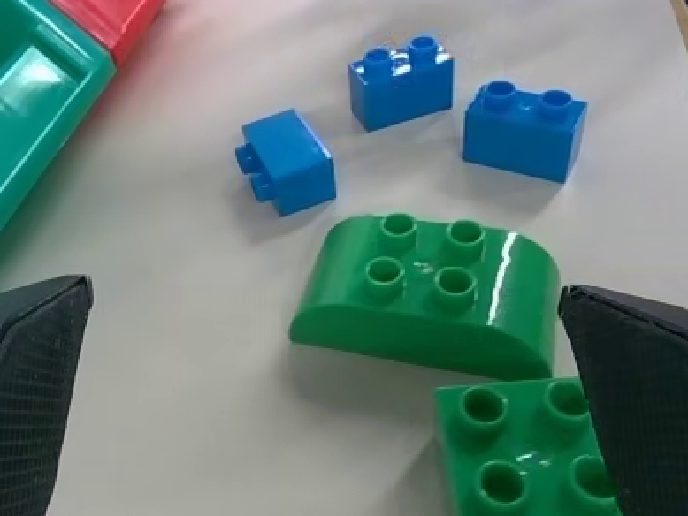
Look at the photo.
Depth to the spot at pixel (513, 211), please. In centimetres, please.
Along the camera's viewing axis, the spot at pixel (513, 211) is 21.7 centimetres out.
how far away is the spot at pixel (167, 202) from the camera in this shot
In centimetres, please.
The spot at pixel (167, 202) appears at a camera distance of 23.5 centimetres.
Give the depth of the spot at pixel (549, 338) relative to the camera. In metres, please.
The camera is separated from the spot at pixel (549, 338) by 0.168 metres.
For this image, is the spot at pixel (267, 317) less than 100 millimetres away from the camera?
No.
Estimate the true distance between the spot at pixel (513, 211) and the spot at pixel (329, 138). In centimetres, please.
As the crow flies, the spot at pixel (513, 211) to the spot at pixel (329, 138) is 7.1 centimetres.
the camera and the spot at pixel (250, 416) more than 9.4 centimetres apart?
Yes.
